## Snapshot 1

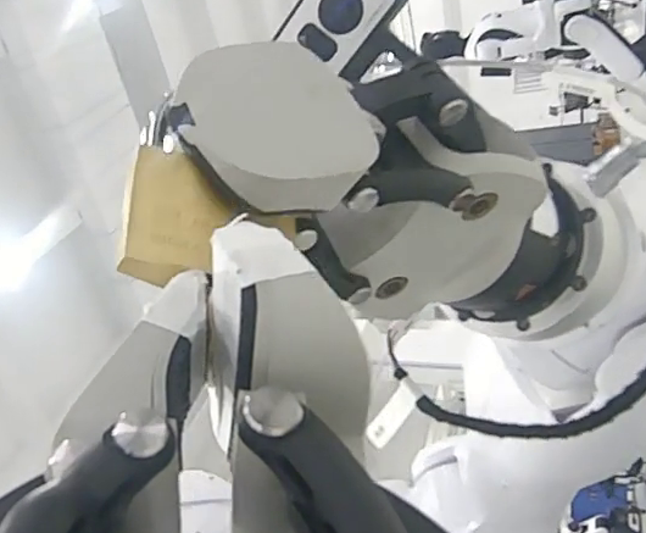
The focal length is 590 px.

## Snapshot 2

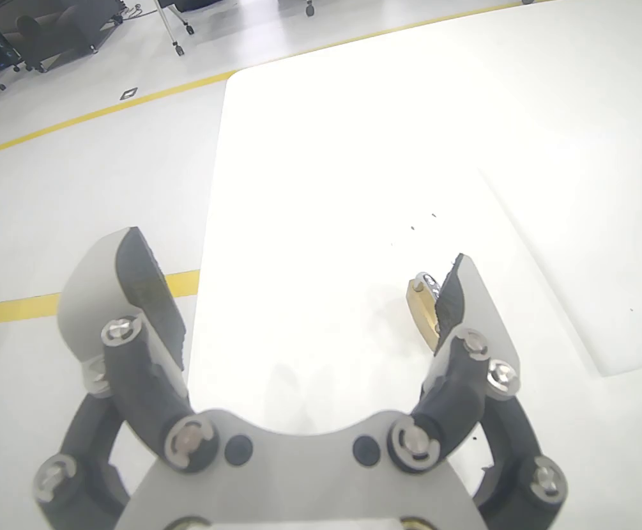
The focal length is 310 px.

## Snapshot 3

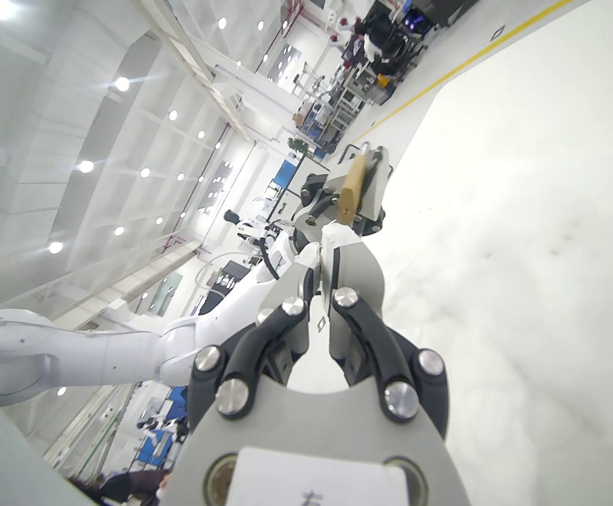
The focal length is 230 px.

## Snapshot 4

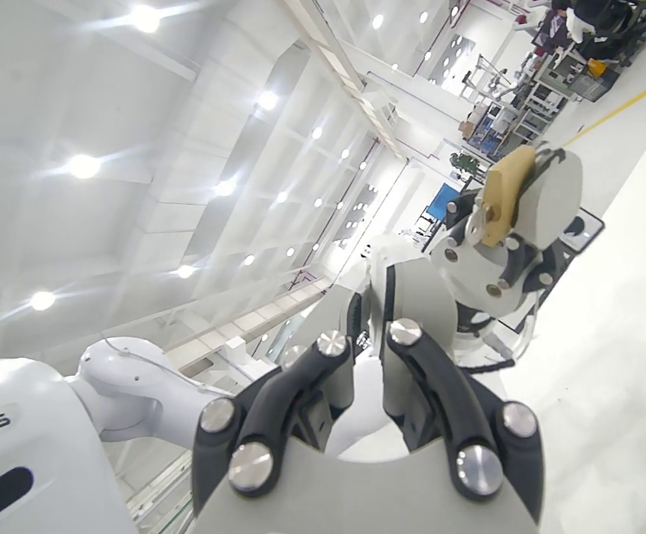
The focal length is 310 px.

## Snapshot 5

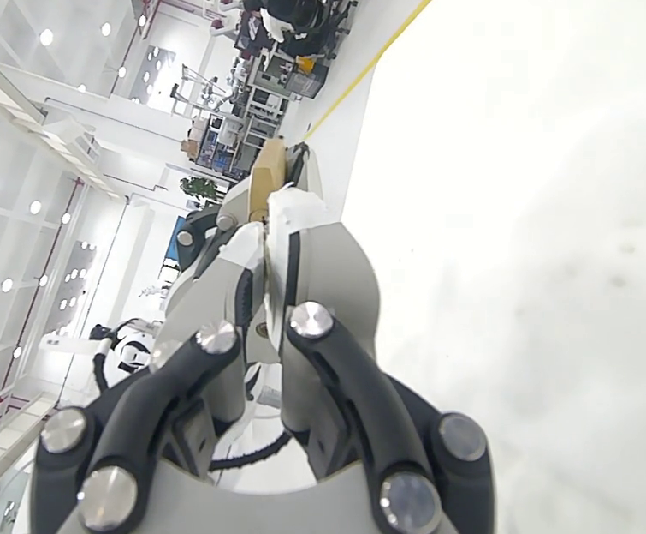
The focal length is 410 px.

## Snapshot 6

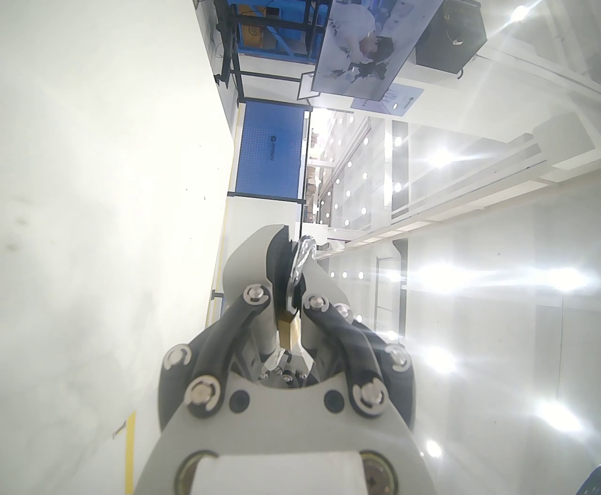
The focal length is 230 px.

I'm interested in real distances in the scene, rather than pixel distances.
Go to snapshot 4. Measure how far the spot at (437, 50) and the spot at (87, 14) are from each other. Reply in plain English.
The segment joining the spot at (437, 50) and the spot at (87, 14) has a length of 6297 mm.

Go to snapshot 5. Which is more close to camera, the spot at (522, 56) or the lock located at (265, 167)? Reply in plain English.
Comparing the spot at (522, 56) with the lock located at (265, 167), the nearer to the camera is the lock located at (265, 167).

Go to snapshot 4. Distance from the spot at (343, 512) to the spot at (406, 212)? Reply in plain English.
The spot at (343, 512) lies at a distance from the spot at (406, 212) of about 6931 mm.

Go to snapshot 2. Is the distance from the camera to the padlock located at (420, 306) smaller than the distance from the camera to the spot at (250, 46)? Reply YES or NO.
YES

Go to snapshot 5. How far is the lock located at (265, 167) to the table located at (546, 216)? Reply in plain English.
The vector from the lock located at (265, 167) to the table located at (546, 216) has a length of 201 mm.

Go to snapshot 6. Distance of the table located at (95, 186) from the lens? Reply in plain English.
Seen from the camera, the table located at (95, 186) lies at a depth of 190 mm.

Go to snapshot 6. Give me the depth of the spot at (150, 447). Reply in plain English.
From the lens, the spot at (150, 447) is about 1603 mm away.

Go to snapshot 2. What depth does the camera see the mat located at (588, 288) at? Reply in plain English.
The distance between the camera and the mat located at (588, 288) comes out to 225 mm.

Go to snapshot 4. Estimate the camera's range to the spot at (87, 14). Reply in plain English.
The picture puts the spot at (87, 14) at a depth of 2339 mm.

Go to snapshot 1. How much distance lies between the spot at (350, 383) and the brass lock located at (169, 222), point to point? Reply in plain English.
The spot at (350, 383) and the brass lock located at (169, 222) sit about 64 mm from each other.

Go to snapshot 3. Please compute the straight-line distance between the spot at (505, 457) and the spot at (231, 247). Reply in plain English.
The spot at (231, 247) lies at a distance from the spot at (505, 457) of about 7219 mm.

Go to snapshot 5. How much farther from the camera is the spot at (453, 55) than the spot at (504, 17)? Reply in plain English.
The spot at (453, 55) is more remote from the camera than the spot at (504, 17) by 70 mm.

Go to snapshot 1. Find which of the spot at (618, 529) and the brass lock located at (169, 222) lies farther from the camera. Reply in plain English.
Seen from the camera, of the spot at (618, 529) and the brass lock located at (169, 222) the further one is the spot at (618, 529).

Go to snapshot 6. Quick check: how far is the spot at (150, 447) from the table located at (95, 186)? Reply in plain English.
Measured in 3D, the distance from the spot at (150, 447) to the table located at (95, 186) is 2323 mm.

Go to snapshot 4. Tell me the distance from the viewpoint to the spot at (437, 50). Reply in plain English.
The depth of the spot at (437, 50) is 6063 mm.

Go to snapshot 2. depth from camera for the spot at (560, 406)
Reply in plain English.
The z-distance from the camera to the spot at (560, 406) is 200 mm.

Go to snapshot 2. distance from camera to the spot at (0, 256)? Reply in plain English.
The range from the camera to the spot at (0, 256) is 1439 mm.

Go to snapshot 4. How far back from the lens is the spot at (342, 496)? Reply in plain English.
Looking through the camera, the spot at (342, 496) is about 65 mm away.

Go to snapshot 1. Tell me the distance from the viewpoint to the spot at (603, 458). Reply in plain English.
In camera coordinates, the spot at (603, 458) has a depth of 441 mm.

